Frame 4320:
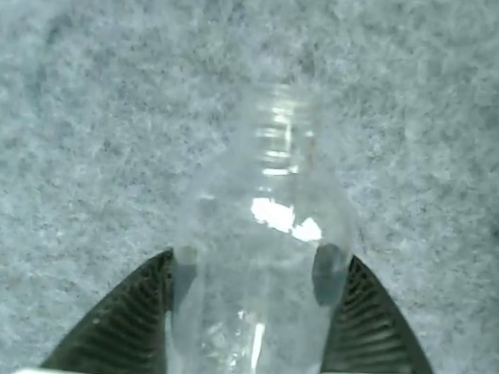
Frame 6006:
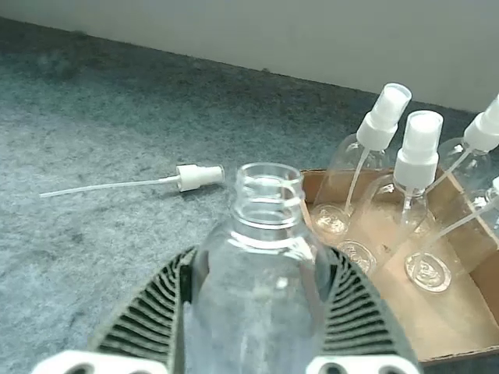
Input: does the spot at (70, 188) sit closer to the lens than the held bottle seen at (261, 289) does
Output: Nope.
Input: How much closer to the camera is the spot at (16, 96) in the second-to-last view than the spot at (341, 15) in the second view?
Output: 27.1 cm.
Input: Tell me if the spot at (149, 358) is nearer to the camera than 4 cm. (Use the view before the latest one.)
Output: Nope.
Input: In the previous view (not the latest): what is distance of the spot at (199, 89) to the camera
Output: Around 13.4 cm.
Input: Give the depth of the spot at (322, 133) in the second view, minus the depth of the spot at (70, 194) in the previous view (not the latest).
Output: 25.3 cm.
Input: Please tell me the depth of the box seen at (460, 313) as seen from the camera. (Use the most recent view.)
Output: Around 27.0 cm.
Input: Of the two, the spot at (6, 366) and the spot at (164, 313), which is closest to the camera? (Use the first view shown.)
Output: The spot at (164, 313).
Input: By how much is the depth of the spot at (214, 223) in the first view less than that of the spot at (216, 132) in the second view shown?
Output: 24.2 cm.
